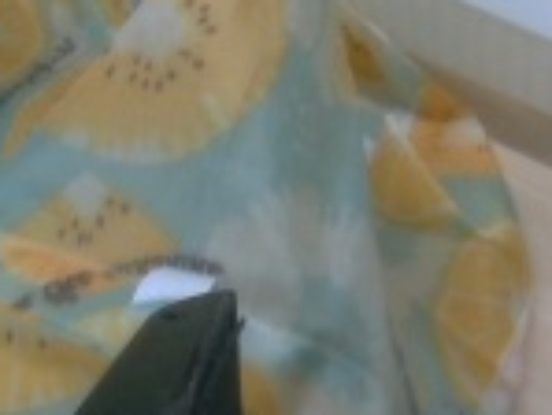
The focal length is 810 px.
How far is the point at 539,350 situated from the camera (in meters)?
0.208

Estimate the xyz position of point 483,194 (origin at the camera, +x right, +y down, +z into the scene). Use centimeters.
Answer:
(5.8, -0.4, 22.1)

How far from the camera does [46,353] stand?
13.4cm

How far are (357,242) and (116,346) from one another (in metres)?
0.043

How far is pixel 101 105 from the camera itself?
14.3 cm

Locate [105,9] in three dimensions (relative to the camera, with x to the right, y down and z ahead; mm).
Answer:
(-56, -66, 289)

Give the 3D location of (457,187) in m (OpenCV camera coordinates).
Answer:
(0.052, -0.006, 0.226)

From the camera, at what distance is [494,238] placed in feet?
0.671

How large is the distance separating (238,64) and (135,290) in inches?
1.63

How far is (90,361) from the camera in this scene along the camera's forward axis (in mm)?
130

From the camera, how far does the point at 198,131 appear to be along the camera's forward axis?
13.8 cm

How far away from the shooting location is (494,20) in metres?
0.226

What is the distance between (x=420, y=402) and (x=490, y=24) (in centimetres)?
10.7

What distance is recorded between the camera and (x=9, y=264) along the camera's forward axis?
13.8cm

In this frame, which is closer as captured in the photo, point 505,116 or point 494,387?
point 494,387

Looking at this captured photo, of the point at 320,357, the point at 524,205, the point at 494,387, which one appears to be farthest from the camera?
the point at 524,205

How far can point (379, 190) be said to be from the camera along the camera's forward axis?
0.217 metres

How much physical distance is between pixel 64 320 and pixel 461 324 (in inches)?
4.31

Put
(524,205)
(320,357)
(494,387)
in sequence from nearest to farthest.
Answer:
(320,357) → (494,387) → (524,205)

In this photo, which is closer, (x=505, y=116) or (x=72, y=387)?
(x=72, y=387)

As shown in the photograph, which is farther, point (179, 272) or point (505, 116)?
point (505, 116)

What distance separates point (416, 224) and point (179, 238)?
0.309ft

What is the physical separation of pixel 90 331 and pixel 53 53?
0.629ft
